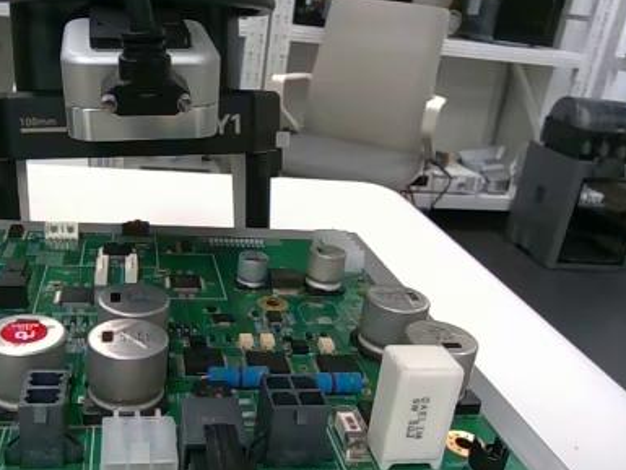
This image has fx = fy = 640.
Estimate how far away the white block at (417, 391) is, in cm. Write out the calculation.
Actual size ≈ 2.4 cm
Endpoints: (404, 463), (426, 346)
Size in the image = sqrt((426 - 404)^2 + (463 - 346)^2) = 119 px
Depth = focal length * actual size / size in the image = 640 * 2.4 / 119 = 12.9 cm
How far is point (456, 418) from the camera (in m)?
0.148
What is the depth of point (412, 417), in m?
0.124
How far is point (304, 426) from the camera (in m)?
0.125
